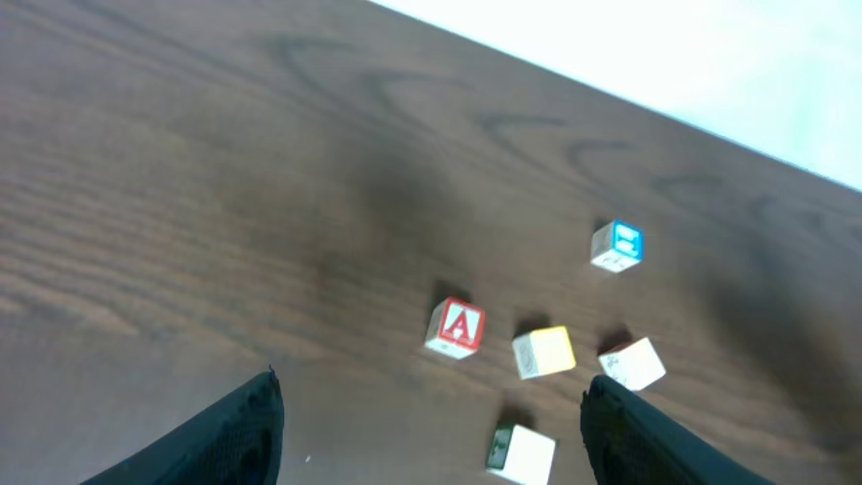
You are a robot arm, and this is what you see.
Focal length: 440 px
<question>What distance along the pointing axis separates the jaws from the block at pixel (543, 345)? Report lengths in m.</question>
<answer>0.173 m.</answer>
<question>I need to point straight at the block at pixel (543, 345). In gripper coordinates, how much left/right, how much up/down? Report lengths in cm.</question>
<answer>7.7 cm right, then 12.6 cm down.</answer>
